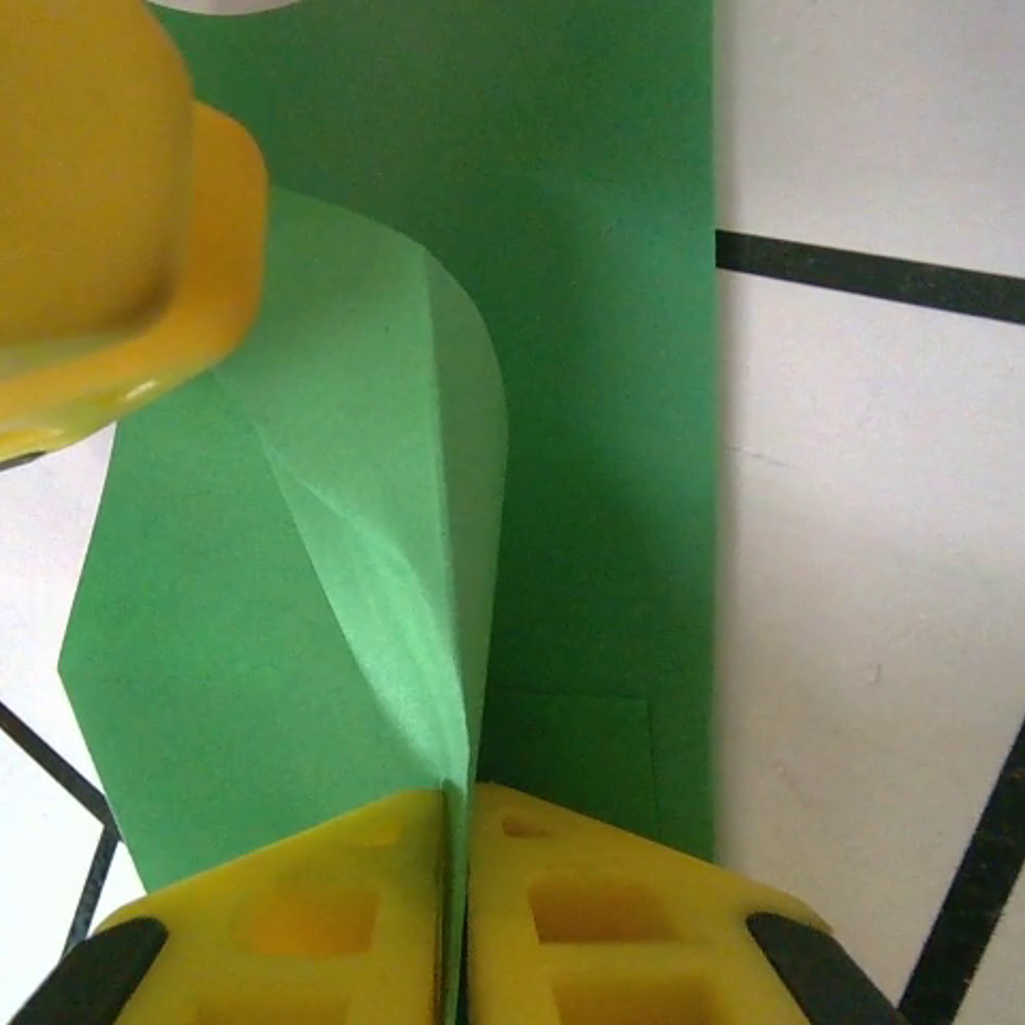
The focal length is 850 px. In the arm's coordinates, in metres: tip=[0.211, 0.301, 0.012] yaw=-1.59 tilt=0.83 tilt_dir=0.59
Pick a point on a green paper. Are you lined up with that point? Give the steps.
Green paper: pixel (530, 137)
Spot straight below the gripper: (470, 826)
Gap right in the picture ≈ 0.013 m
Gap up in the picture ≈ 0.080 m
Picture right, in the arm's axes = (cos(yaw), sin(yaw)) = (cos(-1.59), sin(-1.59)) = (-0.019, -1.000)
Picture up, in the arm's axes = (-sin(yaw), cos(yaw)) = (1.000, -0.019)
Move = gap right × picture right + gap up × picture up = 0.013 × (-0.019, -1.000) + 0.080 × (1.000, -0.019) = (0.080, -0.015) m
Target = tip + move = (0.211, 0.301) + (0.080, -0.015) = (0.291, 0.286) m
Length of the move = √(0.080² + (-0.015)²) = 0.081 m
Lined up (within 0.02 m)? 0.081 ≥ 0.02, so no
